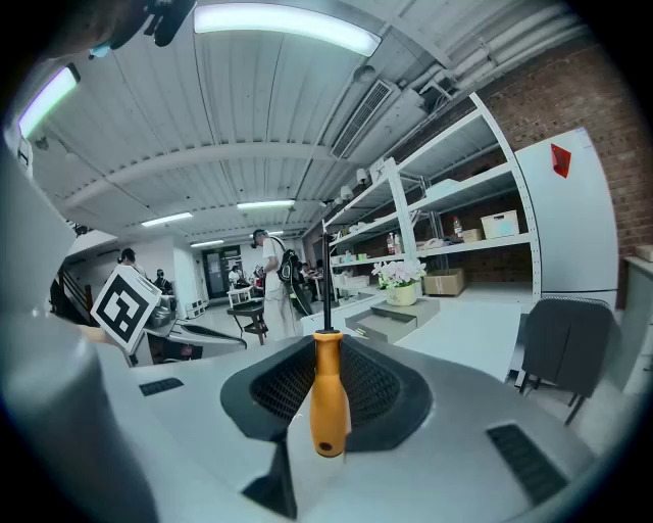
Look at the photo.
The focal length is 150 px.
Checking: how far is the spot at (x=273, y=200) from my camera right now? Round it. Don't use digits.
two hundred ninety-five centimetres
Checking: how far is the spot at (x=409, y=185) from my camera right now? Round it. Don't use digits.
one hundred sixty-nine centimetres
Checking: how far is the spot at (x=268, y=374) from my camera right now? Round it. Don't use digits.
six centimetres
Checking: how far is the spot at (x=383, y=250) from my camera right now? Round it. Don't use digits.
one hundred eighty centimetres
Checking: how far is the spot at (x=335, y=210) from my camera right now? Round it. Don't use digits.
three hundred ninety-three centimetres
